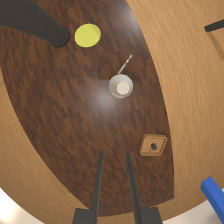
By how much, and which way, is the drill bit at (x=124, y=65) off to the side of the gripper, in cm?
Right: 4.5 cm
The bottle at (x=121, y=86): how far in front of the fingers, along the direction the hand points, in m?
Roughly 0.149 m
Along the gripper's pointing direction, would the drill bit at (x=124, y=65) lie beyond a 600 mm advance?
No
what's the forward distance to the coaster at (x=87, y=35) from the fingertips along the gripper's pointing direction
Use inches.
Roughly 12.4 in
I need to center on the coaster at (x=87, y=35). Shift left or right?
Left
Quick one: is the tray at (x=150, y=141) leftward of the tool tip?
No
